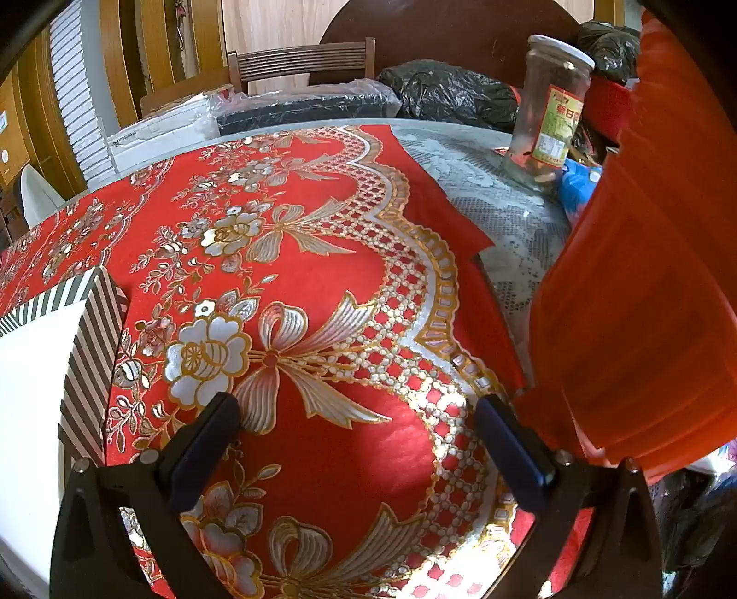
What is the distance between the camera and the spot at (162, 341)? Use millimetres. 131 millimetres, roughly.
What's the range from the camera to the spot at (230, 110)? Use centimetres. 36.6 centimetres or so.
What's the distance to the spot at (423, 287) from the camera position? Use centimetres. Looks like 14.9 centimetres.
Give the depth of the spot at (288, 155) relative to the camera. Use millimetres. Around 267 millimetres.
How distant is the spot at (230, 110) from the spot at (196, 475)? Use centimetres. 53.8 centimetres
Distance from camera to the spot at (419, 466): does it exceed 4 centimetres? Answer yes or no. Yes
